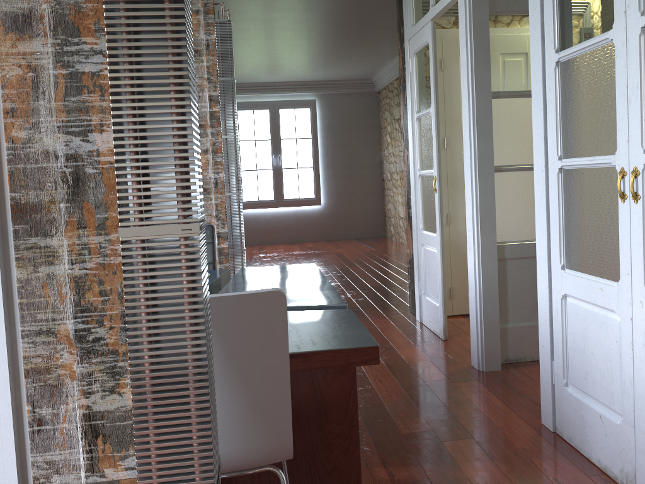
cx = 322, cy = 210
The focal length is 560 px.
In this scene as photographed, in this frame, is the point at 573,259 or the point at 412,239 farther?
the point at 412,239

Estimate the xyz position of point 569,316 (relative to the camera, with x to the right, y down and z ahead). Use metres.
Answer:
(1.01, 0.44, 2.29)

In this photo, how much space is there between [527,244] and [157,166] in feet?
9.46

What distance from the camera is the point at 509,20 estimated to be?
10.7 ft

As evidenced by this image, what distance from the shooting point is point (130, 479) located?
0.84 meters

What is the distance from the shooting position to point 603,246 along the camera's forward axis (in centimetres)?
204

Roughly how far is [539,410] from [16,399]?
2456mm

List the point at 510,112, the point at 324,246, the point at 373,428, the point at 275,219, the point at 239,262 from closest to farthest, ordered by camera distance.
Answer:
the point at 373,428 < the point at 510,112 < the point at 239,262 < the point at 324,246 < the point at 275,219

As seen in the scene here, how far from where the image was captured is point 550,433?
2.43 m

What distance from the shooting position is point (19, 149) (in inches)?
31.4

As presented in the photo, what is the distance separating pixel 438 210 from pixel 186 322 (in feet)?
10.4

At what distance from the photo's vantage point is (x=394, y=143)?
9693 mm

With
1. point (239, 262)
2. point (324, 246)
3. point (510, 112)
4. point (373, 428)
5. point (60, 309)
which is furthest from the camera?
point (324, 246)

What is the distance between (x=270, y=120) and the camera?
406 inches

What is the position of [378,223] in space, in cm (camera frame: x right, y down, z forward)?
(109, 24, 1079)

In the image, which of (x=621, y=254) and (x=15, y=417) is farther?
(x=621, y=254)

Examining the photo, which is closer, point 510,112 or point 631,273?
point 631,273

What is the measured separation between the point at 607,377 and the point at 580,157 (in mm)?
829

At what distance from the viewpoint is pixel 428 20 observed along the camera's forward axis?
375 cm

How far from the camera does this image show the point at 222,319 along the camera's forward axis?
3.93ft

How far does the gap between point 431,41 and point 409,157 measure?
103 cm

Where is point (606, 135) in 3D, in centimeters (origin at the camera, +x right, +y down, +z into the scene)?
(101, -27, 199)

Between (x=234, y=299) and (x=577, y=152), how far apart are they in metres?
1.59
